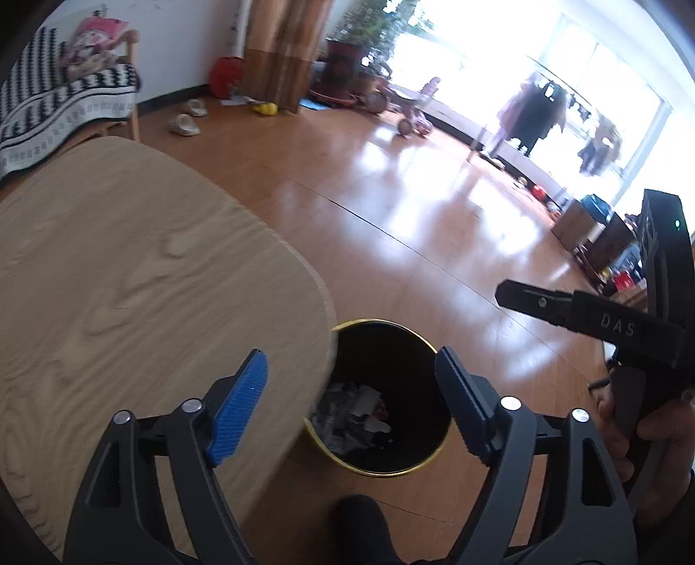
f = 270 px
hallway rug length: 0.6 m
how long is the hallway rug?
0.6 m
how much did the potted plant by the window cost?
can't tell from the photo
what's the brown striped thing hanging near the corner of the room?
it's a curtain.
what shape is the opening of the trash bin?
the bin's opening is round.
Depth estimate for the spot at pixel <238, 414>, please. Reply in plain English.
The camera is 7.5 cm from the spot at pixel <238, 414>.
